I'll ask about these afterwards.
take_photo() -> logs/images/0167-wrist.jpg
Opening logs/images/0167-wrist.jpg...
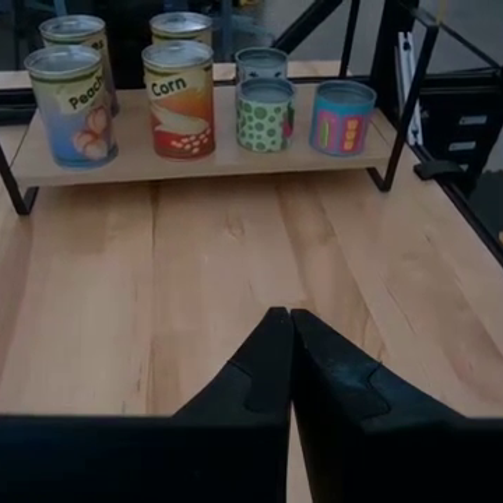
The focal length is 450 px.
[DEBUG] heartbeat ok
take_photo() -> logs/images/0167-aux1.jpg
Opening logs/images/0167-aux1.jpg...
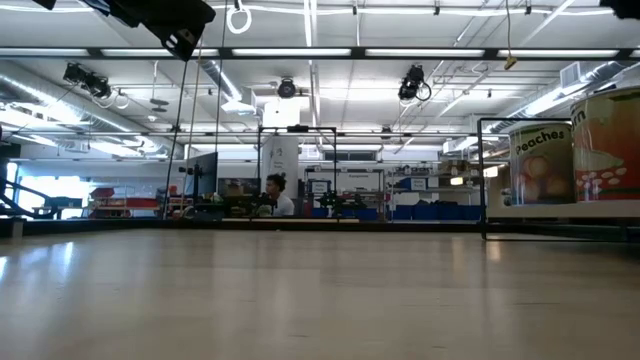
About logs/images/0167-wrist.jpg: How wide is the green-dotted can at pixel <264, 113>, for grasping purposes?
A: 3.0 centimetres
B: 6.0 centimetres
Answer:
B: 6.0 centimetres
